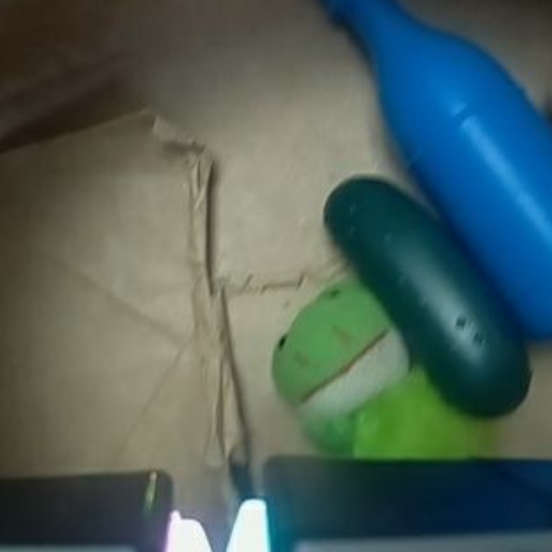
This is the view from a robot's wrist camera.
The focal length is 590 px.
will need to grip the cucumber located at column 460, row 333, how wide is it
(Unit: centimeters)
About 2.3 cm.
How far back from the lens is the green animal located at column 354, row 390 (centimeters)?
About 14.1 cm.
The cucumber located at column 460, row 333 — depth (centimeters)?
About 13.7 cm.
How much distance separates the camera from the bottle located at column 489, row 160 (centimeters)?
About 13.5 cm.
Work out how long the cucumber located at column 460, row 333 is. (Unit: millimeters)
About 71 mm.
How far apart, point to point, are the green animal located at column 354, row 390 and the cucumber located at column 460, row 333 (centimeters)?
About 2.8 cm.
